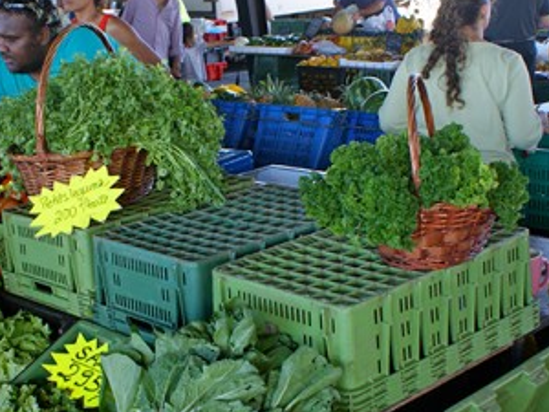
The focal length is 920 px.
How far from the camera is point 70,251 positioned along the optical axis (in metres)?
2.44

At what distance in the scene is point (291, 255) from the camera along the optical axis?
2.22 metres

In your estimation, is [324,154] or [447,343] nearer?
[447,343]

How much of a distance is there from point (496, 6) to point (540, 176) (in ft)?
10.9

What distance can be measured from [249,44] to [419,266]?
30.0 ft

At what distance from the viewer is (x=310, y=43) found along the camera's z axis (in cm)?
1021

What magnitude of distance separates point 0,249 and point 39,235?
51 cm

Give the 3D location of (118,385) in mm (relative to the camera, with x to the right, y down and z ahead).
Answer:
(-324, 371, 1886)

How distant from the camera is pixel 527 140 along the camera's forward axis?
3593 millimetres

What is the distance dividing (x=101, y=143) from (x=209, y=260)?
52 cm

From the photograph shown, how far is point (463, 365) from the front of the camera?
218 centimetres

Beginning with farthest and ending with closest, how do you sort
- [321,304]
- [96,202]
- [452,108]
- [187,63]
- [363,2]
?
1. [363,2]
2. [187,63]
3. [452,108]
4. [96,202]
5. [321,304]

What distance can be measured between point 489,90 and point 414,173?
1699mm

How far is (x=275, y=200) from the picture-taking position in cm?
277

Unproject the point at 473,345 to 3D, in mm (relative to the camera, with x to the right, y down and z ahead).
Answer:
(467, 328, 2194)

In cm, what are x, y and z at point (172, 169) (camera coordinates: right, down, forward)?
(-29, -10, 259)

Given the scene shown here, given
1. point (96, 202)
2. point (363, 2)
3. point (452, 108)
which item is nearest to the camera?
point (96, 202)

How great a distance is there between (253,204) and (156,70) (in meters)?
0.49

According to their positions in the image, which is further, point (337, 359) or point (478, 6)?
point (478, 6)

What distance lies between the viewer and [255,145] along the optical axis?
510cm

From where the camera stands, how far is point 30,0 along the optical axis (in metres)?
3.32

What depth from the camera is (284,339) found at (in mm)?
1947

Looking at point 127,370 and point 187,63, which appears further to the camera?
point 187,63
